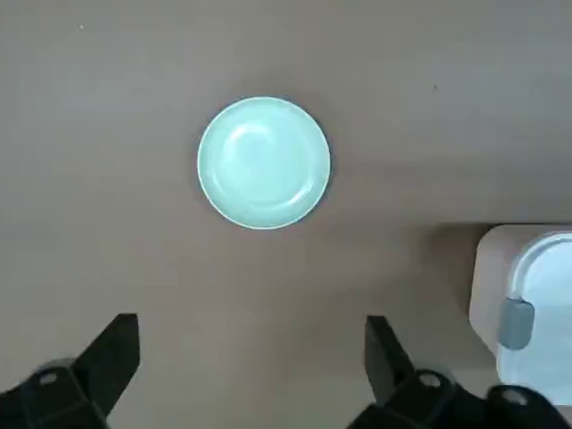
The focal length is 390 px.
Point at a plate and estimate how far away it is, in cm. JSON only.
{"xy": [264, 162], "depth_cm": 59.4}
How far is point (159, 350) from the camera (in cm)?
65.6
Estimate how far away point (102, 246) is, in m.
0.625
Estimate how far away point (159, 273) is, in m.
0.633
